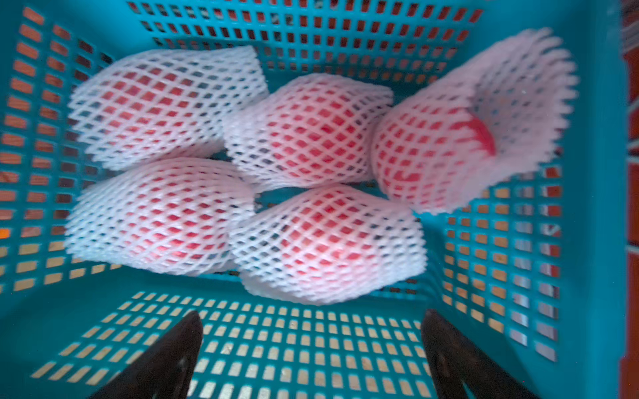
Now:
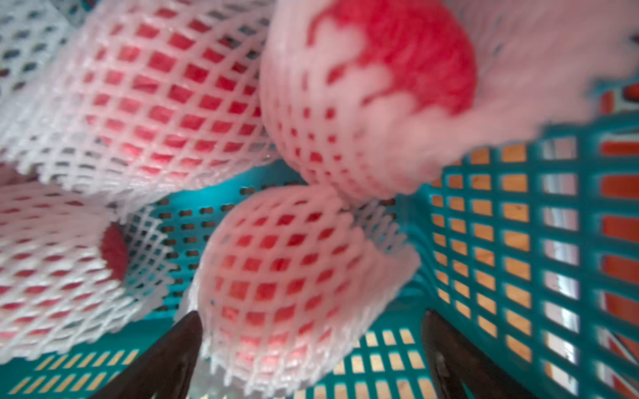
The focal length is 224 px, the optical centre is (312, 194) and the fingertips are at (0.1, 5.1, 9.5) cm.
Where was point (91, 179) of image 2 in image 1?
[260, 168]
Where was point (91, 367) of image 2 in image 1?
[179, 304]
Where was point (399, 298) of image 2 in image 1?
[410, 301]
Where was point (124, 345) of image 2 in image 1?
[201, 294]
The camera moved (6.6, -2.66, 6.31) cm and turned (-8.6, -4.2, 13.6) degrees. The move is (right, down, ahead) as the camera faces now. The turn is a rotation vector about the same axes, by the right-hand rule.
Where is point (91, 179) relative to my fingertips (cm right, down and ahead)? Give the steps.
In image 1: (260, 168)
Lens distortion: small
Corrected for the turn = (260, 168) rotated by (8.6, 4.2, -13.6) degrees = (267, 145)
Parallax in x = 267 − 91 = 176 px
Pixels from centre = 267 − 312 = -45 px
Depth = (focal length × move right − pixels from centre × move ahead) / parallax = (224 × 6.6 − (-45) × 6.31) / 176 = (1478.4 − (-283.95)) / 176 = 1762.35 / 176 = 10.0 cm
Right of the camera = (x − centre x) × depth / focal length = (91 − 312) × 10.0 / 224 = -9.9 cm
Down from the camera = (y − centre y) × depth / focal length = (179 − 194) × 10.0 / 224 = -0.7 cm
From the fingertips = (right, down, depth) − fingertips = (-9.9, -0.7, 10.0) − (0.1, 5.1, 9.5) = (-10.0, -5.8, 0.5) cm
Between the fingers? no
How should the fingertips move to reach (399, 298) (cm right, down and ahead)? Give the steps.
In image 1: (410, 301)
Lens distortion: small
Corrected for the turn = (410, 301) rotated by (8.6, 4.2, -13.6) degrees = (443, 239)
Parallax in y = 239 − 298 = -59 px
Pixels from centre = 239 − 194 = 45 px
Depth = (focal length × move down − pixels from centre × move ahead) / parallax = (224 × (-2.66) − 45 × 6.31) / (-59) = (-595.84 − 283.95) / (-59) = -879.79 / (-59) = 14.9 cm
Right of the camera ≈ 5.8 cm
Down from the camera ≈ 6.5 cm
From the fingertips = (right, down, depth) − fingertips = (5.8, 6.5, 14.9) − (0.1, 5.1, 9.5) = (5.7, 1.4, 5.4) cm
Between the fingers? no
